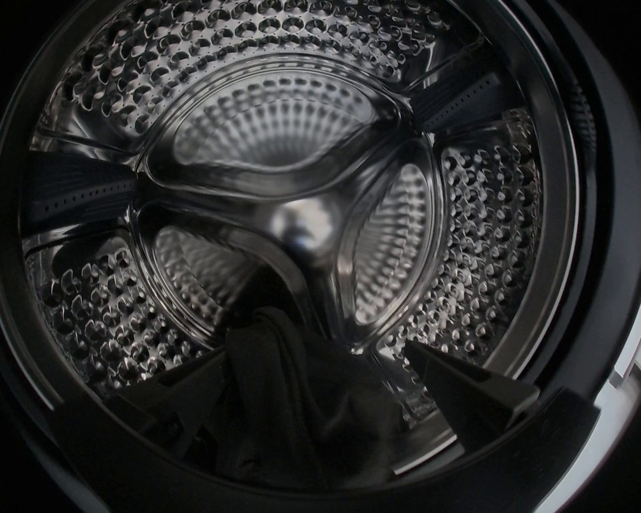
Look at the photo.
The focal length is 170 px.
Quick one: depth of the spot at pixel <284, 187>, in centimetres? No need to be exact.
18
How far are the spot at pixel <231, 188> and the spot at pixel <317, 205> from each other, in centimetres? No need to be exact.
10
Where in the image can you see the drum?
<281, 133>
